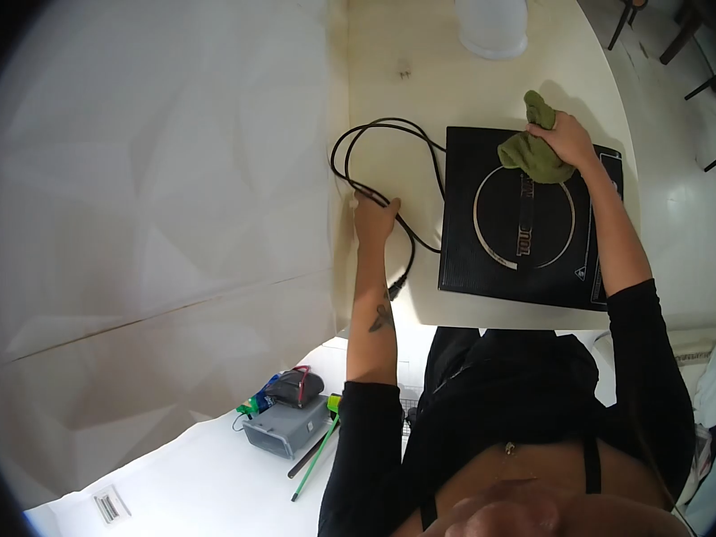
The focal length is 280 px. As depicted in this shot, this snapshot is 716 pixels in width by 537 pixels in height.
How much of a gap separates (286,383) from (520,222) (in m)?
1.742

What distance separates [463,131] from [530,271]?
247mm

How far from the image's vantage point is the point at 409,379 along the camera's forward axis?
1484 mm

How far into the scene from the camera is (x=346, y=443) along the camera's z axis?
11.64 inches

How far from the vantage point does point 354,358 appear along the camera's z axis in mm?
376

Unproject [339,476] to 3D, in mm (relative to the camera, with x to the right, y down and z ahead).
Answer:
(-25, 246, 257)

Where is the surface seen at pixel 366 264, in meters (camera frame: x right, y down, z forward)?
(0.013, -0.006, 0.434)

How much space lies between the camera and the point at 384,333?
15.50 inches

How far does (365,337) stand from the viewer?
1.259 ft

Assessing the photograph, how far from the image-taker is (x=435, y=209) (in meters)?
0.495

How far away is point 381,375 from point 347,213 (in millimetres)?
307

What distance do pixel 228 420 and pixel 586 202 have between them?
2129mm

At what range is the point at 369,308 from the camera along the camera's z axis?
0.399 meters

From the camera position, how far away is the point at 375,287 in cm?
41.6

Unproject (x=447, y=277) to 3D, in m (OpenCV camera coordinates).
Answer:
(0.144, 0.015, 0.431)

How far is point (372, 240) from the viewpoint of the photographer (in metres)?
0.441
